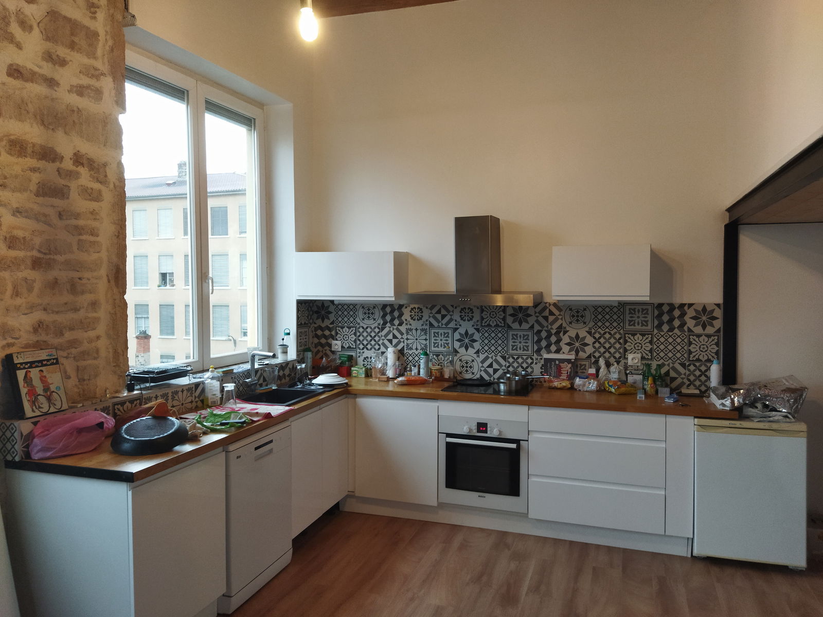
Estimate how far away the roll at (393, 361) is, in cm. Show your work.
Edges: (392, 347), (392, 378)
Physical size ≈ 23.6 cm
Apparent size = 378 − 347 = 31 px
Focal length ≈ 640 px
Depth = focal length × physical size / apparent size = 640 × 23.6 / 31 = 487.2 cm
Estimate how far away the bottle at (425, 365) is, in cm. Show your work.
Edges: (424, 350), (424, 377)
Physical size ≈ 20.5 cm
Apparent size = 377 − 350 = 27 px
Depth = focal length × physical size / apparent size = 640 × 20.5 / 27 = 485.9 cm
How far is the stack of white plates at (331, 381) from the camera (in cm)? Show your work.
Edges: (311, 380), (347, 381)
Physical size ≈ 25.7 cm
Apparent size = √((347 − 311)² + (381 − 380)²) = 36 px
Depth = focal length × physical size / apparent size = 640 × 25.7 / 36 = 456.9 cm
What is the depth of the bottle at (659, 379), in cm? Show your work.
Edges: (658, 364), (657, 394)
Physical size ≈ 19.9 cm
Apparent size = √((658 − 657)² + (394 − 364)²) = 30 px
Depth = focal length × physical size / apparent size = 640 × 19.9 / 30 = 424.5 cm
